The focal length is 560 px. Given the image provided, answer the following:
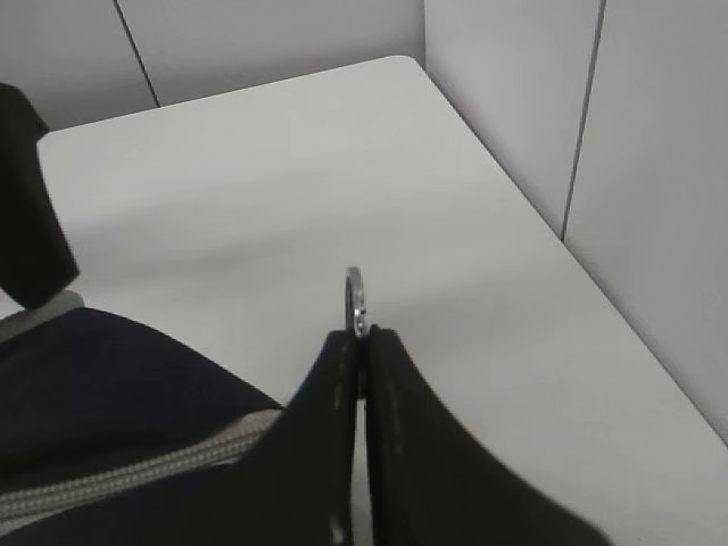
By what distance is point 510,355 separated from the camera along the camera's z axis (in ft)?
1.263

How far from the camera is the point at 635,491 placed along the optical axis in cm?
30.6

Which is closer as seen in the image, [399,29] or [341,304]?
[341,304]

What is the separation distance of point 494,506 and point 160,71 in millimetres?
842

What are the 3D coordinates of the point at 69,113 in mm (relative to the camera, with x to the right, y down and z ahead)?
(-426, -200, 808)

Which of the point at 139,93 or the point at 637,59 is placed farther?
the point at 139,93

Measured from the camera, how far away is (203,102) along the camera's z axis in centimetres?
76.0

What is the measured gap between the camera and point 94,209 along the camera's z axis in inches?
23.27

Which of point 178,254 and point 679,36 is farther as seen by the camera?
point 178,254

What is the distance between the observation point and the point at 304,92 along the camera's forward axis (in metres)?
0.748

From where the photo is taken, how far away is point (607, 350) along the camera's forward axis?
14.89 inches

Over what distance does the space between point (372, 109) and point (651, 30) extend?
0.398 meters

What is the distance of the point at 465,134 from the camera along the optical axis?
0.613 meters

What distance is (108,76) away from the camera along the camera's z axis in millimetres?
785

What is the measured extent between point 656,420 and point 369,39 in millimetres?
652

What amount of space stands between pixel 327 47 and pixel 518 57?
0.381 metres

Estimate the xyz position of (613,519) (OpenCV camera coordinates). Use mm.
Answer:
(130, 141, 296)

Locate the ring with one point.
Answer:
(356, 298)
